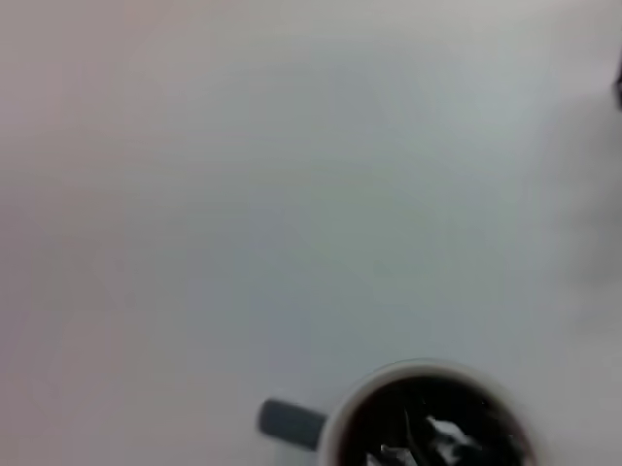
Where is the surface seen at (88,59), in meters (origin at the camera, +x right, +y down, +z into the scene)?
(-0.159, -0.130, 0.440)

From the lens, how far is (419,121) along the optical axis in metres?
0.36

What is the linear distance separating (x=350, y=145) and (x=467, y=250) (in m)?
0.10

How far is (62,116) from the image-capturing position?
0.43 meters

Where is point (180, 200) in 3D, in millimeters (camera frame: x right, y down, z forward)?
(-80, -23, 379)

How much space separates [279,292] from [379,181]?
89 millimetres

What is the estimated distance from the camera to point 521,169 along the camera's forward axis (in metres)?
0.34

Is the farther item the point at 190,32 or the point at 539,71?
the point at 190,32

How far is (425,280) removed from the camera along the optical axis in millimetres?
325

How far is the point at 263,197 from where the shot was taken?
0.37 m

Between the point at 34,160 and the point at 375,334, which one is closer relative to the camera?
the point at 375,334

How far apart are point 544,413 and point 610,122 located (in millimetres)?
165

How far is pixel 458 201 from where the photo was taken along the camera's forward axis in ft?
1.10

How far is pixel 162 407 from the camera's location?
33.4cm

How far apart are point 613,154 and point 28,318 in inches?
14.08

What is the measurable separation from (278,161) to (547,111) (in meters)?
0.16

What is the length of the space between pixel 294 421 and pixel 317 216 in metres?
0.12

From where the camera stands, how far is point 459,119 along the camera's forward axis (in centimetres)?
35.5

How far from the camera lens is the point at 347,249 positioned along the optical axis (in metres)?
0.34

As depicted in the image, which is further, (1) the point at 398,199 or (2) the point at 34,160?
(2) the point at 34,160

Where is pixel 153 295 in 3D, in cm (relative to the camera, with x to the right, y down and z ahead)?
(-9.2, 3.7, 36.0)
